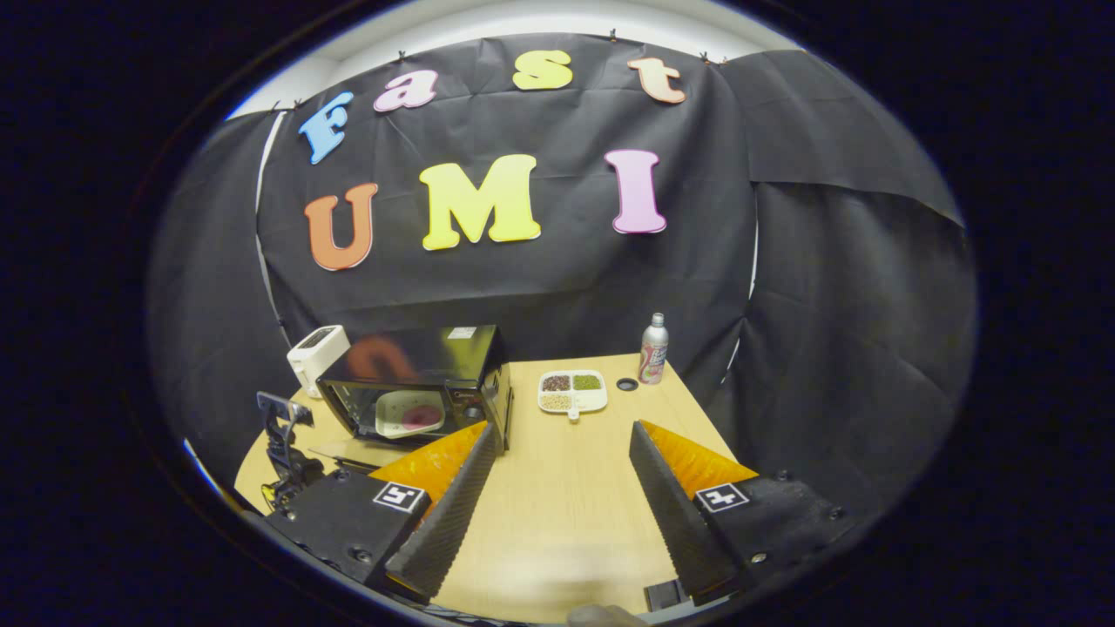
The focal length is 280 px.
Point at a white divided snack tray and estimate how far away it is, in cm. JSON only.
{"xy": [590, 397], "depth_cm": 60.1}
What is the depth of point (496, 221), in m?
0.730
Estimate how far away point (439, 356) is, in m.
0.461
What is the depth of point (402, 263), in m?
0.741
